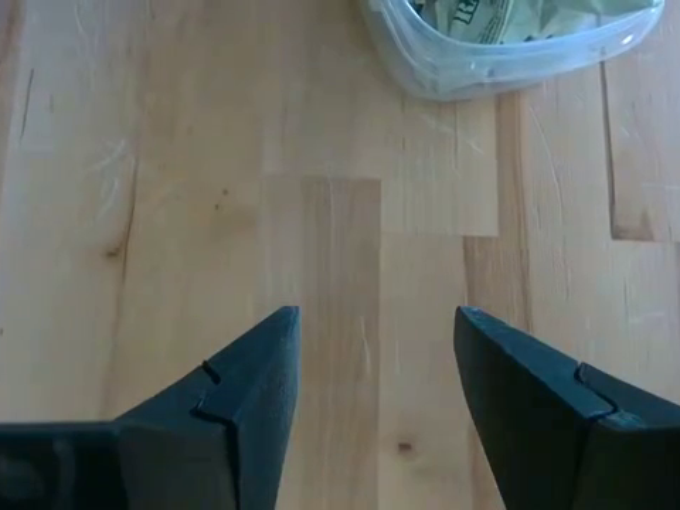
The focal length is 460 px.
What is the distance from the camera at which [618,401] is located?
2.53 inches

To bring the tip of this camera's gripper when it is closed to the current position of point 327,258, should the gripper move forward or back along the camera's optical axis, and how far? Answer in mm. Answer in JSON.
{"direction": "forward", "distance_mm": 55}

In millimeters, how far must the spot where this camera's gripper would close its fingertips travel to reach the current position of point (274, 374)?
39

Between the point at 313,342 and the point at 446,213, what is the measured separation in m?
0.067

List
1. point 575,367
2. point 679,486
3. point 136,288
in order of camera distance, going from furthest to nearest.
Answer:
point 136,288
point 575,367
point 679,486

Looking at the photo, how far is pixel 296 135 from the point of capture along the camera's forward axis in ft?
0.556

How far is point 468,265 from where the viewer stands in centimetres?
16.6

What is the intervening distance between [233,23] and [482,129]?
0.336 feet

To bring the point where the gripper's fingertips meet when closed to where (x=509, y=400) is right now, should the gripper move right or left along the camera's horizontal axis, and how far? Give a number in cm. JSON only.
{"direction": "right", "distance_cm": 1.9}

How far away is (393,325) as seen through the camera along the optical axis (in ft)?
0.530

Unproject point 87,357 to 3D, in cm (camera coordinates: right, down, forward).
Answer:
(-8.4, 3.4, 15.4)

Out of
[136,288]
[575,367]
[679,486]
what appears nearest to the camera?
[679,486]

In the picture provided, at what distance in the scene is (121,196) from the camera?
0.162 m

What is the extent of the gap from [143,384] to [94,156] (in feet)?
0.268

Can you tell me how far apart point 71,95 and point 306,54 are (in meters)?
0.087

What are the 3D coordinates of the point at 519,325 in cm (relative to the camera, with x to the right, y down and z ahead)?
(6.4, 2.5, 16.4)

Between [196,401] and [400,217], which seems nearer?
[196,401]

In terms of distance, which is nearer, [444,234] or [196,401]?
[196,401]

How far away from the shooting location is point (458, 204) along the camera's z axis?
0.169 m

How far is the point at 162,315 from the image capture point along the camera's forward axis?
0.517 ft

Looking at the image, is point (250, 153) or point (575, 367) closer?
point (575, 367)

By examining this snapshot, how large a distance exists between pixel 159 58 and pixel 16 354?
11.5 cm

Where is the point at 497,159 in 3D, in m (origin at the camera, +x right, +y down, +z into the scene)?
(0.059, -0.036, 0.172)

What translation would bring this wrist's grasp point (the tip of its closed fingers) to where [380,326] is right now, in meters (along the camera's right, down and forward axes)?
(0.003, 0.007, 0.052)

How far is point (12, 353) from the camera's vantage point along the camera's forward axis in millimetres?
153

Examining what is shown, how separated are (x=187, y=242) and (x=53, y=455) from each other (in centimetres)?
13.3

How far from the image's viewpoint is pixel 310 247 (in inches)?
6.45
